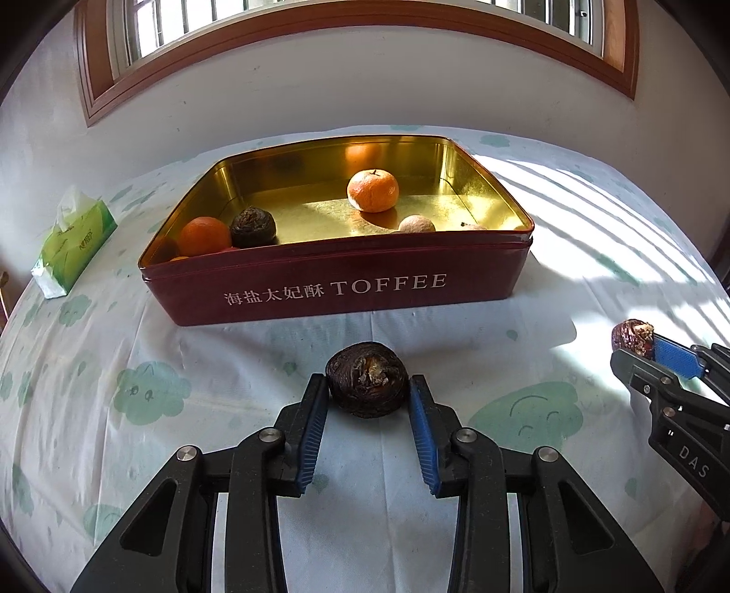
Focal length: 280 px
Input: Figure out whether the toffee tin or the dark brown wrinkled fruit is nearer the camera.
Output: The dark brown wrinkled fruit
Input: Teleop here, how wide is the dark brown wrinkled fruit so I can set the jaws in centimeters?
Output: Approx. 3.3 centimeters
